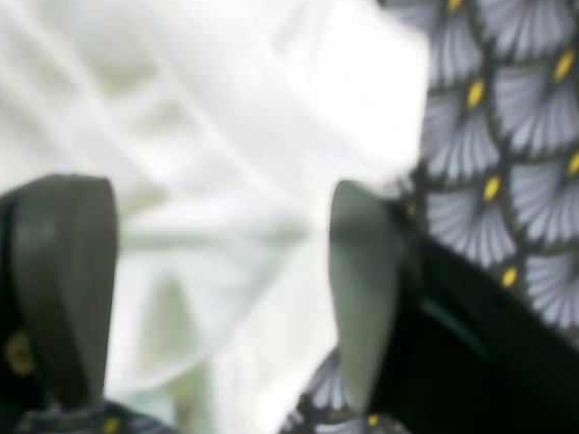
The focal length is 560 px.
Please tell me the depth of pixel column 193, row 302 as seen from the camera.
Around 0.163 metres.
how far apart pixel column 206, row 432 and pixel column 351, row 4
Around 0.129 metres.
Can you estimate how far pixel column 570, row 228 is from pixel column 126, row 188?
Around 0.138 metres.
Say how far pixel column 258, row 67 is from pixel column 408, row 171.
Around 0.054 metres.
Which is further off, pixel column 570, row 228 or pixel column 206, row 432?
Pixel column 570, row 228.
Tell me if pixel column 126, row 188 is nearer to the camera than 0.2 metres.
Yes.
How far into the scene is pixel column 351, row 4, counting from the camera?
Around 0.162 metres.
